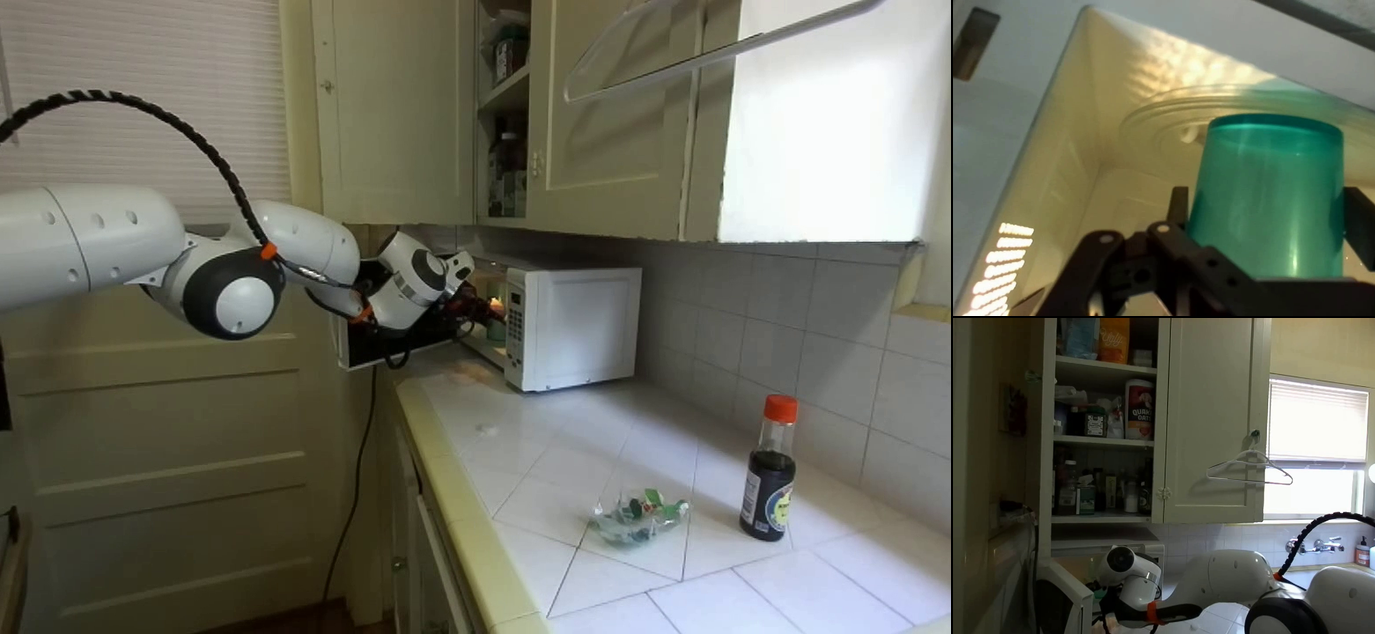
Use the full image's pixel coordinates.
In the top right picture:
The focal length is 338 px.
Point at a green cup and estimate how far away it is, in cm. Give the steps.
Position in the image: (1271, 193)
Endpoints: (1195, 194), (1342, 197)
Size in pixels = sqrt((1342 - 1195)^2 + (197 - 194)^2) = 147 px
Real size ≈ 6.7 cm
Depth = focal length * real size / size in pixels = 338 * 6.7 / 147 = 15.4 cm
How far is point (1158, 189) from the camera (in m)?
0.379
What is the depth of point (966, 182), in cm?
10.6
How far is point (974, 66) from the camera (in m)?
0.114
